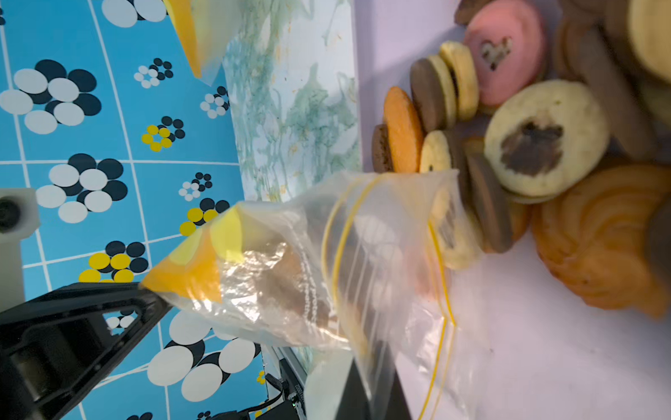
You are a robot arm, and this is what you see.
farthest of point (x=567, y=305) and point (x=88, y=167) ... point (x=88, y=167)
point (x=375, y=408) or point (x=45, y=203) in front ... point (x=375, y=408)
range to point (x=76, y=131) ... 51.8 cm
